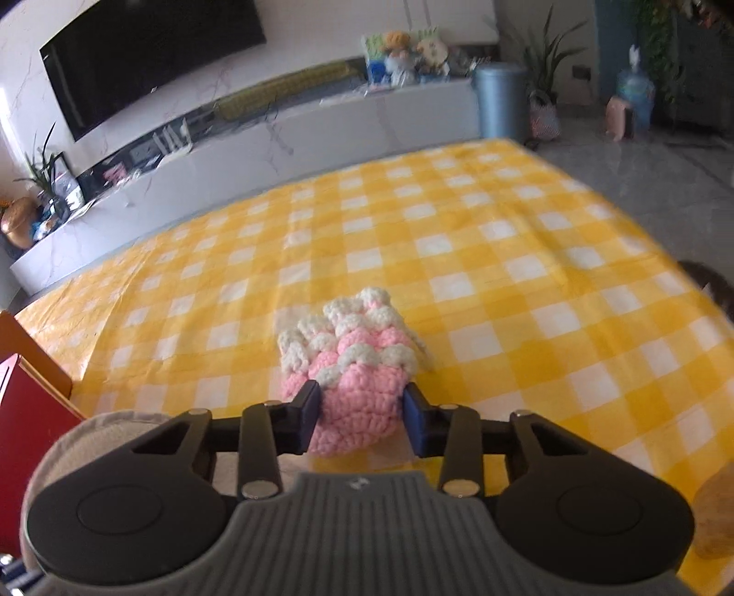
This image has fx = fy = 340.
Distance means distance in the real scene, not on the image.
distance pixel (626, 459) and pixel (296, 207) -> About 38.8 cm apart.
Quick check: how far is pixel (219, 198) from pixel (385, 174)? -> About 132.8 cm, straight-line.
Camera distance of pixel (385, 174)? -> Looks like 39.4 cm.
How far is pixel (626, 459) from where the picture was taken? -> 12.7 cm.
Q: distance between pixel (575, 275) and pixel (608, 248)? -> Best guess: 5.6 cm.
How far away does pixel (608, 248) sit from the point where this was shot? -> Its depth is about 23.1 cm.
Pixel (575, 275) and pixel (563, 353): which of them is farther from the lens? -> pixel (575, 275)
